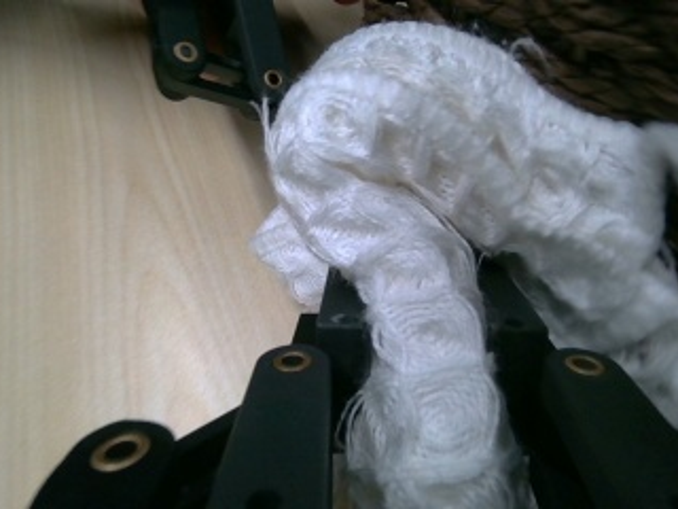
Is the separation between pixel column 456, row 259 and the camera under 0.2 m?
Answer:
Yes.
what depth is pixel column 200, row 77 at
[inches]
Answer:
4.8 in.
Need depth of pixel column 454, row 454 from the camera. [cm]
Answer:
6.5 cm.
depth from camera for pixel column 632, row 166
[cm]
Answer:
7.9 cm.
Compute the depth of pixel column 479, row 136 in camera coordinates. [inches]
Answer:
3.2 in.
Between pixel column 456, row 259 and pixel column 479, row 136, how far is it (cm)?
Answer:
2.3 cm.
